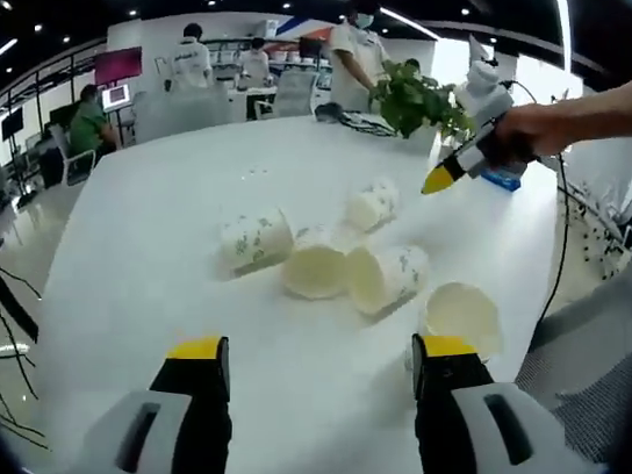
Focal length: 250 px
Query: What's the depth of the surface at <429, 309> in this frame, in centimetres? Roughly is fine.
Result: 18 cm
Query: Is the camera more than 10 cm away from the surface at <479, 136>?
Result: yep
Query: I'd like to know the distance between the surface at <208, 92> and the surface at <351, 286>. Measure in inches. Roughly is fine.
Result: 41 in
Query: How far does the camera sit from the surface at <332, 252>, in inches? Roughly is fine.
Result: 10 in
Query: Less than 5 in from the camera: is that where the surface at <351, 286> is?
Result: nope
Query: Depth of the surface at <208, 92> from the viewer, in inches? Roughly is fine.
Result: 34 in
